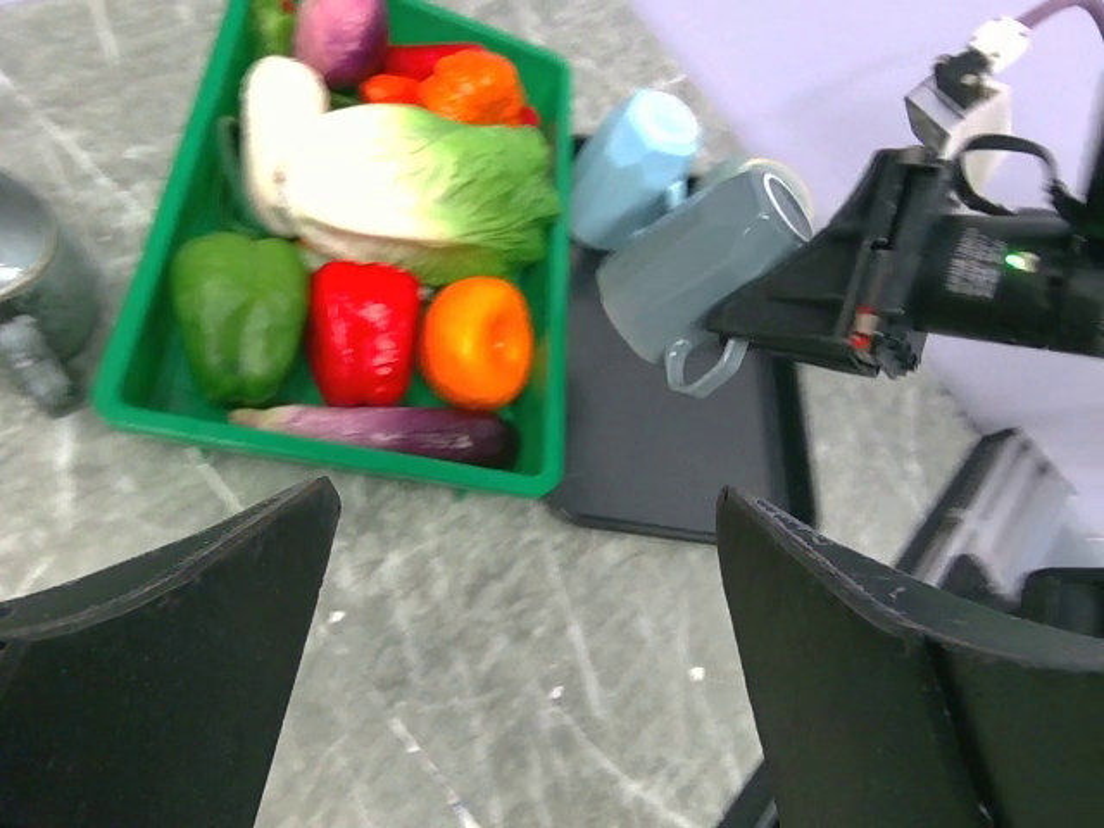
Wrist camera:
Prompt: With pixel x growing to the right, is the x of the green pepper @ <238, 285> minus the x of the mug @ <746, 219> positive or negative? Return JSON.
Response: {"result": "negative"}

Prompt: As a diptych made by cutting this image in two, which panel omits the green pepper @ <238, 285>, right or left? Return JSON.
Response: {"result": "right"}

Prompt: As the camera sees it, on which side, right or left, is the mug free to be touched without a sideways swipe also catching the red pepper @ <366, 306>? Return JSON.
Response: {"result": "right"}

